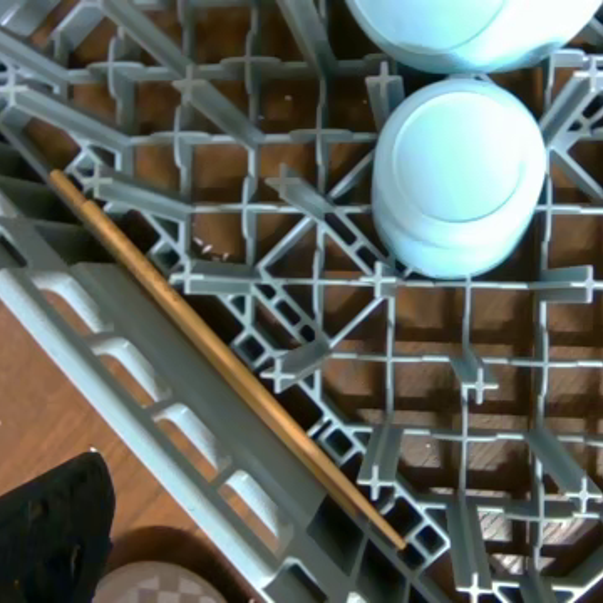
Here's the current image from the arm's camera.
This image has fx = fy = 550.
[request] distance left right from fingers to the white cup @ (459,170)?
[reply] Right by 31 mm.
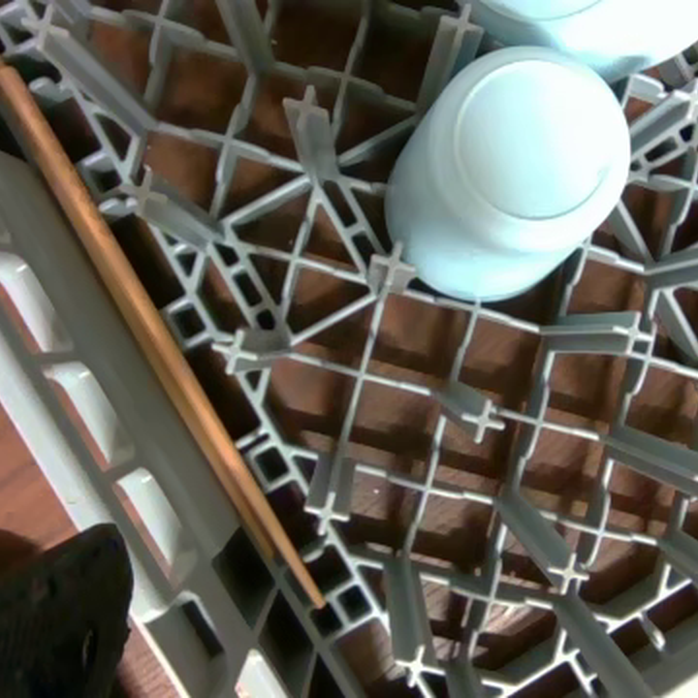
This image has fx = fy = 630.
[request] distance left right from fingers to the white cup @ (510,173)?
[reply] Right by 24 mm.
